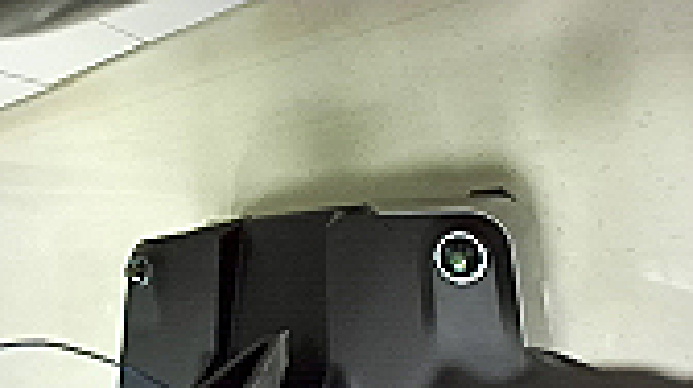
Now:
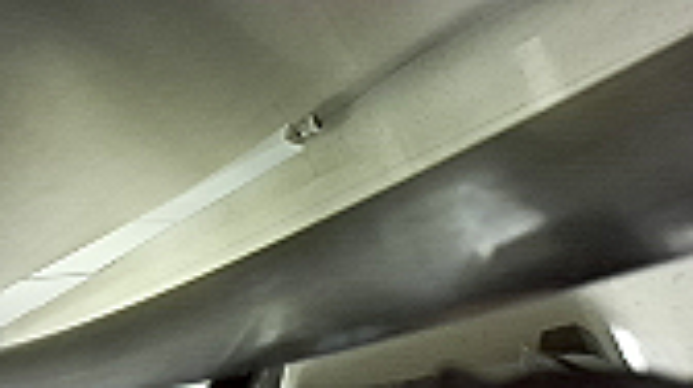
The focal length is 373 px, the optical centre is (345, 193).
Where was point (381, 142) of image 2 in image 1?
out of view
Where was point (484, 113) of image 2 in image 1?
out of view
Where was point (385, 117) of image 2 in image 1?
out of view
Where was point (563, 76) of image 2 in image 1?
out of view
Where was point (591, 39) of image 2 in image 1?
out of view
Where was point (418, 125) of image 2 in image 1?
out of view
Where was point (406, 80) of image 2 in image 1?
out of view
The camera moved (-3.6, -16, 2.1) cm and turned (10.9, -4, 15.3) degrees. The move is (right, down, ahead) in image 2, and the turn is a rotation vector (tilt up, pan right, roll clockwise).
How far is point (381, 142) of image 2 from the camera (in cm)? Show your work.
Same point in image 1: out of view, so can't triangulate
Depth by eye ≈ 79.2 cm
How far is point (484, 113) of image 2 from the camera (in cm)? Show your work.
Same point in image 1: out of view, so can't triangulate
Depth by eye ≈ 68.8 cm
